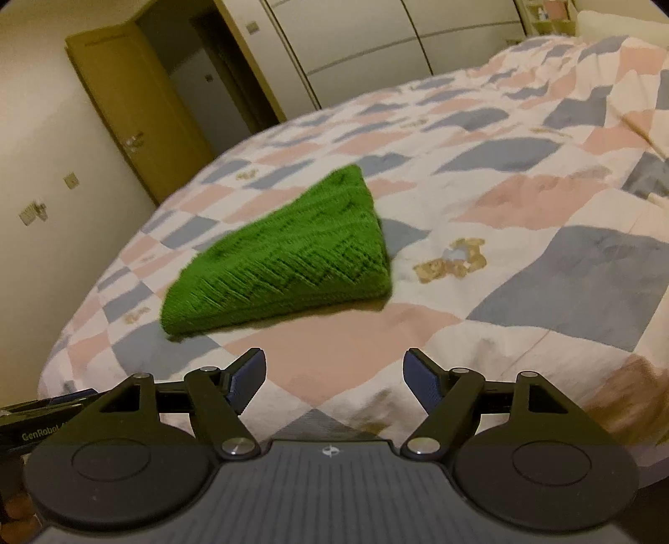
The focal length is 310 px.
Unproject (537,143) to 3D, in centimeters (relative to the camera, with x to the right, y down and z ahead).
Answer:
(30.7, -21.1, 36.2)

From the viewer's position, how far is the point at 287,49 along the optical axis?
5.835 ft

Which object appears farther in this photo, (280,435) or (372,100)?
(372,100)

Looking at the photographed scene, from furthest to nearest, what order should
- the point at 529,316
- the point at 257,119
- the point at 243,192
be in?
the point at 257,119 → the point at 243,192 → the point at 529,316

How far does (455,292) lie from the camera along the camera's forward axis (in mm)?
248

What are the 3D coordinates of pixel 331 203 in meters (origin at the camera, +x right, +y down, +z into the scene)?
(-0.003, -0.097, 0.369)

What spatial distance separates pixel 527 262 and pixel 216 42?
399.3cm

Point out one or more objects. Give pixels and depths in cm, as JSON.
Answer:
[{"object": "wooden door", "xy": [138, 109], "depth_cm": 171.3}]

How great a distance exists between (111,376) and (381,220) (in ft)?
1.370

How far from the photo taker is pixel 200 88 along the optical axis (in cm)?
295.8

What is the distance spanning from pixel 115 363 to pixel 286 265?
29.3 centimetres

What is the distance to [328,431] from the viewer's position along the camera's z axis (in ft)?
0.665

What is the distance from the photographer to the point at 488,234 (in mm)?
279

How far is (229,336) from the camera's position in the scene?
320mm

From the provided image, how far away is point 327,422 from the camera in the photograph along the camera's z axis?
0.207m

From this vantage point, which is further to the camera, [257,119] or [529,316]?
[257,119]

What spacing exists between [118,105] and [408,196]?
2.306 metres

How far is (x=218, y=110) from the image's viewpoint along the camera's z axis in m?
3.147
